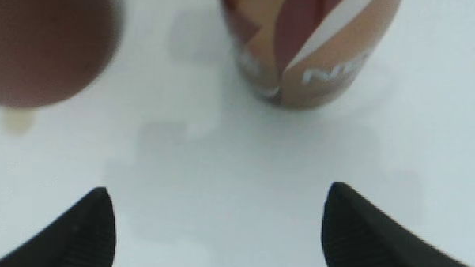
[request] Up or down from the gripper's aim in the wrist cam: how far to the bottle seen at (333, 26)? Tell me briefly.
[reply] 2.2 inches up in the tool frame.
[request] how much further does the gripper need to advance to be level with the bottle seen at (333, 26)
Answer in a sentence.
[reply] It's 0.6 inches.
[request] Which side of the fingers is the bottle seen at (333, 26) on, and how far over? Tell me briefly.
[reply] About 1.3 inches to the right, I think.
